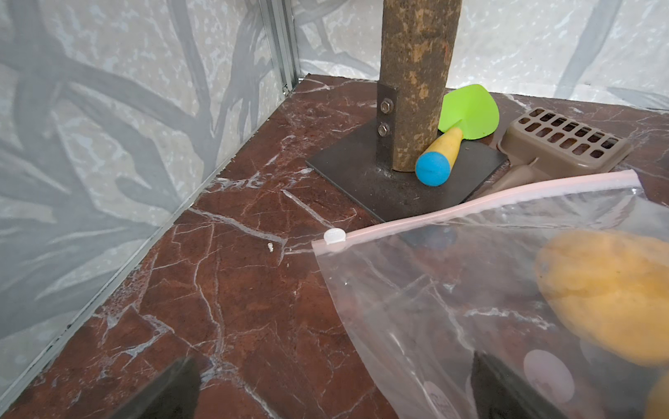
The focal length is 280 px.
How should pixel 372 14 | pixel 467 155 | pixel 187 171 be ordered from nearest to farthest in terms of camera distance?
pixel 467 155 < pixel 187 171 < pixel 372 14

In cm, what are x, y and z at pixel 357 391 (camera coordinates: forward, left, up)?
(15.6, -1.3, -9.7)

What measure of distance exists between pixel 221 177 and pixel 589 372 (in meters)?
0.311

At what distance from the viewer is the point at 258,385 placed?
162mm

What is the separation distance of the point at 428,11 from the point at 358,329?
0.192 meters

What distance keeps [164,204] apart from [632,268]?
15.09 inches

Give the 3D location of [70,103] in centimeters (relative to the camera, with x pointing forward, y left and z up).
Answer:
(22.1, 21.0, 7.8)

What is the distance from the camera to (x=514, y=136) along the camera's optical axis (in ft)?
0.868

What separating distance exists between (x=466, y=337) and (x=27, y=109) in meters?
0.334

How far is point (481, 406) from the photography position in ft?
0.296

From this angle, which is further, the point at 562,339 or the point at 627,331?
the point at 562,339

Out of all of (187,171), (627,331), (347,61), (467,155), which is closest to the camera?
(627,331)

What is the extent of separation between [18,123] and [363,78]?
387 mm

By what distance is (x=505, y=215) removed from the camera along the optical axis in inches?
8.25

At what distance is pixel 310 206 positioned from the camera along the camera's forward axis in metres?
0.251

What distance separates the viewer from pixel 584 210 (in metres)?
0.200

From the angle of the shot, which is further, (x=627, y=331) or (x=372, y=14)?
(x=372, y=14)

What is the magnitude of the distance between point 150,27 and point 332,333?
0.305 metres

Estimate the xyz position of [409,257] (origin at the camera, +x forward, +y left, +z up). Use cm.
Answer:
(20.9, -5.7, -3.4)

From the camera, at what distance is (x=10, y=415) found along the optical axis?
16.2 centimetres

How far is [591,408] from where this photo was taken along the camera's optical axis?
14.0 cm

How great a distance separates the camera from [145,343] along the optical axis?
0.601 ft

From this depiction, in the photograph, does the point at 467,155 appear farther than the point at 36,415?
Yes
